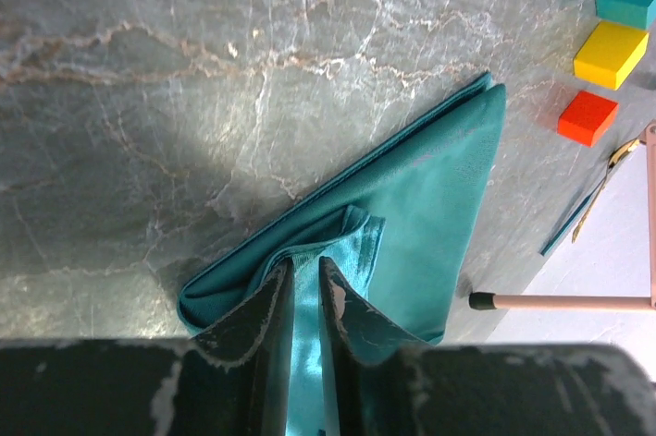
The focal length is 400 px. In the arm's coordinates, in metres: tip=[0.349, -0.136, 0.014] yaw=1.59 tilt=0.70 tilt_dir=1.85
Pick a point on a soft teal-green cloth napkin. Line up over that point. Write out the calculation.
Soft teal-green cloth napkin: pixel (402, 199)
Where the gripper would land: (290, 253)
Offset right in the picture ~ 0.053 m
Offset up in the picture ~ 0.004 m
Picture right, in the arm's axes = (cos(yaw), sin(yaw)) = (cos(1.59), sin(1.59)) = (-0.019, 1.000)
Picture up, in the arm's axes = (-sin(yaw), cos(yaw)) = (-1.000, -0.019)
Move = offset right * picture right + offset up * picture up = 0.053 * (-0.019, 1.000) + 0.004 * (-1.000, -0.019) = (-0.005, 0.053) m
New position = tip + move = (0.349, -0.136) + (-0.005, 0.053) = (0.344, -0.083) m
Length of the move = sqrt((-0.005)**2 + 0.053**2) = 0.053 m
Lined up to begin with (within 0.02 m)? 0.053 >= 0.02, so no
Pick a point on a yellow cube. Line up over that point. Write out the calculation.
Yellow cube: pixel (612, 53)
Where the gripper would land: (290, 253)
Offset right in the picture ~ 0.216 m
Offset up in the picture ~ 0.034 m
Picture right, in the arm's axes = (cos(yaw), sin(yaw)) = (cos(1.59), sin(1.59)) = (-0.019, 1.000)
Picture up, in the arm's axes = (-sin(yaw), cos(yaw)) = (-1.000, -0.019)
Move = offset right * picture right + offset up * picture up = 0.216 * (-0.019, 1.000) + 0.034 * (-1.000, -0.019) = (-0.038, 0.215) m
New position = tip + move = (0.349, -0.136) + (-0.038, 0.215) = (0.311, 0.079) m
Length of the move = sqrt((-0.038)**2 + 0.215**2) = 0.218 m
Lined up to begin with (within 0.02 m)? 0.218 >= 0.02, so no
